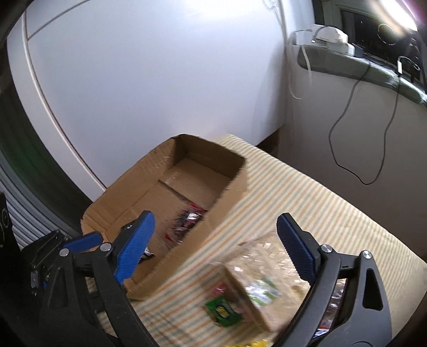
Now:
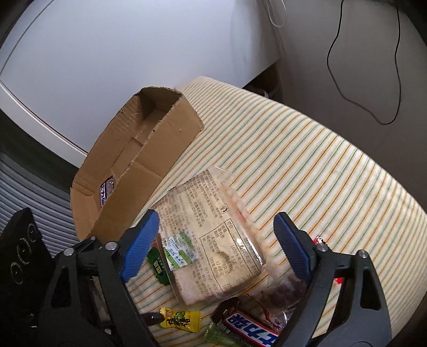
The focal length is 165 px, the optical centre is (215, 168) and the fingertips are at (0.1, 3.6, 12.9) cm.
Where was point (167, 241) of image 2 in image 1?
[250, 286]
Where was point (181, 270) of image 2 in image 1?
[267, 306]
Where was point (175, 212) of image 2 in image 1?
[253, 263]
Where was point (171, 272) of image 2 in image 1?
[256, 311]
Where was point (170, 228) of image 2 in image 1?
[250, 276]
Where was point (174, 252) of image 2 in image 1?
[258, 294]
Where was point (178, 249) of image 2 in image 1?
[262, 291]
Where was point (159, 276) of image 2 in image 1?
[225, 319]
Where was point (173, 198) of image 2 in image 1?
[249, 251]
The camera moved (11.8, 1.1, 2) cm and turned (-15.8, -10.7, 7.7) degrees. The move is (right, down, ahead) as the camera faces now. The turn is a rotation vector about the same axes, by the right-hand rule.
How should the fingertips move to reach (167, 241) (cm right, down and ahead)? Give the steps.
Match in image 1: (250, 286)
Lens distortion: too large to triangulate
Depth ≈ 12.9 cm
Right of the camera ≈ -4.2 cm
Down from the camera ≈ 6.3 cm
From the fingertips = (right, down, depth) − fingertips = (-4.2, 6.3, 12.9) − (0.1, 3.6, 12.9) = (-4.3, 2.7, 0.0) cm
Between the fingers? no
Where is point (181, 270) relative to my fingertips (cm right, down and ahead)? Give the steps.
Match in image 1: (267, 306)
Lens distortion: too large to triangulate
Depth ≈ 11.2 cm
Right of the camera ≈ -2.8 cm
Down from the camera ≈ 8.2 cm
From the fingertips = (right, down, depth) − fingertips = (-2.8, 8.2, 11.2) − (0.1, 3.6, 12.9) = (-2.9, 4.6, -1.7) cm
Between the fingers? no
